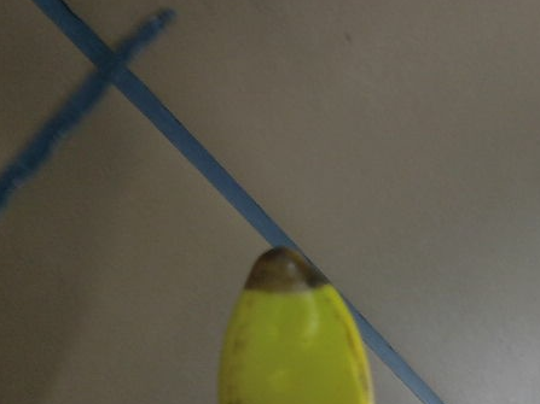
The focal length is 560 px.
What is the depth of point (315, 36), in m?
0.296
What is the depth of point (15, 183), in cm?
22.4
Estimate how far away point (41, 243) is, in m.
0.231
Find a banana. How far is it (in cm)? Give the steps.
Position in the image: (296, 387)
Edge pixels: (220, 372), (369, 372)
Size in the image = 369 - 220 = 149 px
Real size ≈ 3.3 cm
Distance = focal length × real size / size in the image = 560 × 3.3 / 149 = 12.4 cm
